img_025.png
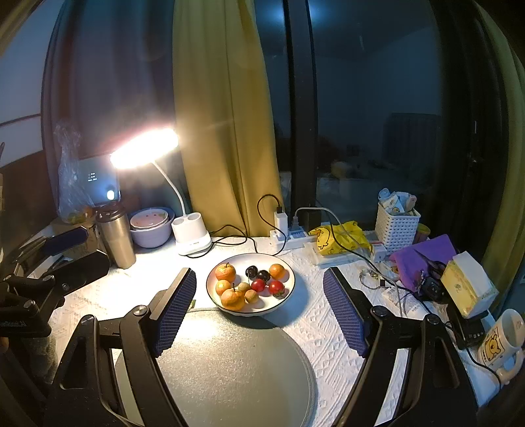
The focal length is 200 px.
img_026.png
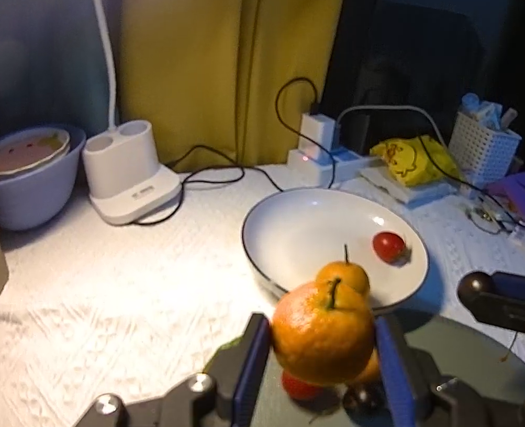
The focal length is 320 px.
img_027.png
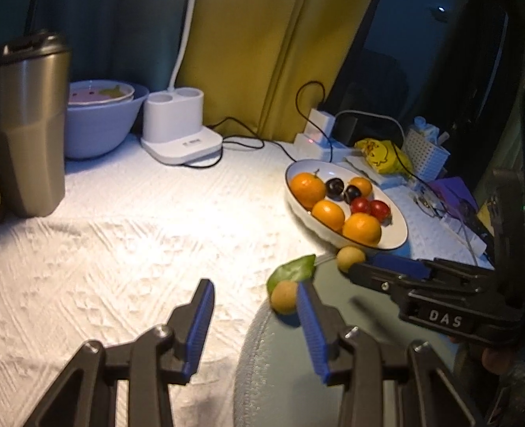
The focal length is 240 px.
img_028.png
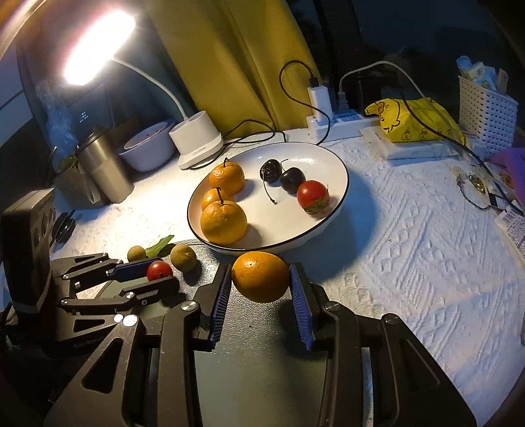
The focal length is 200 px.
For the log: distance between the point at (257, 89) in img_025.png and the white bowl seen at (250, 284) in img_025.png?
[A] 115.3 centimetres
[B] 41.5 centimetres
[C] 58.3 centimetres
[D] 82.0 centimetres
B
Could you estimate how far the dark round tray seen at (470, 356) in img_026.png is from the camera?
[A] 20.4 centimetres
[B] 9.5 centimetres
A
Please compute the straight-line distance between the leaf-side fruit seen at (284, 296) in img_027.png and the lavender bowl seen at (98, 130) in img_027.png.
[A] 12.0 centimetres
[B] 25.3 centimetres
B
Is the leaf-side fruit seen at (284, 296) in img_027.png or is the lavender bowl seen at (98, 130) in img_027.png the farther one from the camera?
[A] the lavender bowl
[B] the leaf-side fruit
A
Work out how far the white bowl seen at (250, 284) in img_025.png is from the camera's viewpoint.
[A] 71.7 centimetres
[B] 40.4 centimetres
B
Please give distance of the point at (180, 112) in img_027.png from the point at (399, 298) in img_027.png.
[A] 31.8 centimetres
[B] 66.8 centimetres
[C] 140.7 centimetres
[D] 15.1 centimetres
A
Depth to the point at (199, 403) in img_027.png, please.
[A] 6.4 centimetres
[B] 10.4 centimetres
B
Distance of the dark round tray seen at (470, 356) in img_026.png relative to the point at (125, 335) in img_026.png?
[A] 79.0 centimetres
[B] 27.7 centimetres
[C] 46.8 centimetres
B
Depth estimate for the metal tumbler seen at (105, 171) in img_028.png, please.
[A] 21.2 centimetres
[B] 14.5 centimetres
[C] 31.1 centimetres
C
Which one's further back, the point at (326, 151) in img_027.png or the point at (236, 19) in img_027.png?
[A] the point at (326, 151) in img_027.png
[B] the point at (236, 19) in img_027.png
A
